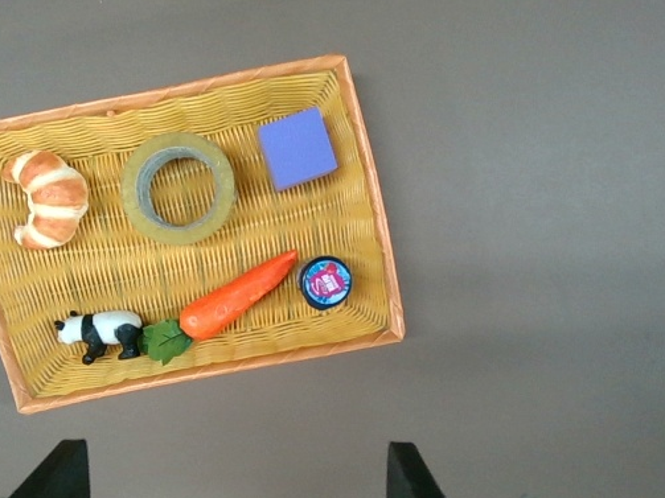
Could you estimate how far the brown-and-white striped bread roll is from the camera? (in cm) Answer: 50.5 centimetres.
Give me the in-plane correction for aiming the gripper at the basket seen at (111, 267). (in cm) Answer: Left: 16.2 centimetres / up: 4.0 centimetres.
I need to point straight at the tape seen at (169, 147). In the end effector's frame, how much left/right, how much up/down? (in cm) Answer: Left: 8.9 centimetres / up: 16.1 centimetres.
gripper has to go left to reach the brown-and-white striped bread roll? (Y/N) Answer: Y.
